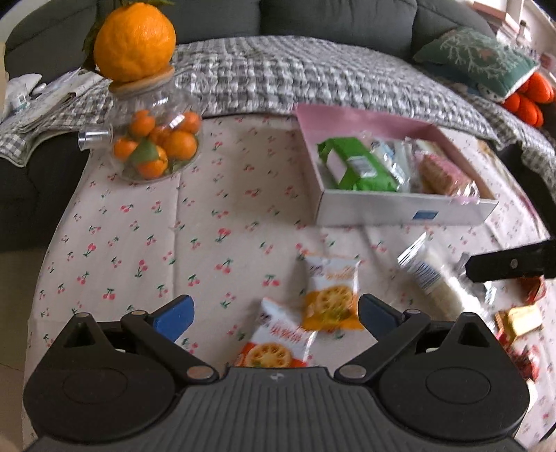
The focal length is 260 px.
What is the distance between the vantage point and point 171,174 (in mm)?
295

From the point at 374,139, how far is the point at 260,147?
0.487 feet

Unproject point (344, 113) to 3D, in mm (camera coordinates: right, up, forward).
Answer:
(102, 182, 345)

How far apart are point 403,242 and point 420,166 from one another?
0.11m

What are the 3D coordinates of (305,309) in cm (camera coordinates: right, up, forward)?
(2.3, -5.6, 19.3)

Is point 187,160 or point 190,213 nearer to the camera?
point 190,213

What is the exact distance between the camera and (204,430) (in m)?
0.04

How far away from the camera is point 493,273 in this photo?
0.387 feet

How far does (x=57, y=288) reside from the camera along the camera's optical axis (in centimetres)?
19.2

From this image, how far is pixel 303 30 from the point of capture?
62.8 centimetres

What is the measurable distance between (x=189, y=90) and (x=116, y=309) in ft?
1.07

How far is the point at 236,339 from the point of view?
7.27 inches

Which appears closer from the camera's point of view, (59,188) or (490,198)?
(490,198)

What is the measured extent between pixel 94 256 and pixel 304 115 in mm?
327

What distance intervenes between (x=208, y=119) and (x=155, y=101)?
129 mm

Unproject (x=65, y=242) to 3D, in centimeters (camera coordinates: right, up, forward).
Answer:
(-24.3, -0.7, 22.6)

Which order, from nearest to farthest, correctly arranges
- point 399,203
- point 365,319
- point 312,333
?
point 365,319, point 312,333, point 399,203

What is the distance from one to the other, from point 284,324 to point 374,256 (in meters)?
0.11

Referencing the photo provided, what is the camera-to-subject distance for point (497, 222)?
0.28 m

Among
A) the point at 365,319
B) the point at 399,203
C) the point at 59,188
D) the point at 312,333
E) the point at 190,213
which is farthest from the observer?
the point at 59,188

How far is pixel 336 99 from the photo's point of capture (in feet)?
1.22

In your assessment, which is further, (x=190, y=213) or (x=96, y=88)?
(x=96, y=88)

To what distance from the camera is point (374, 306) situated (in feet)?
0.37
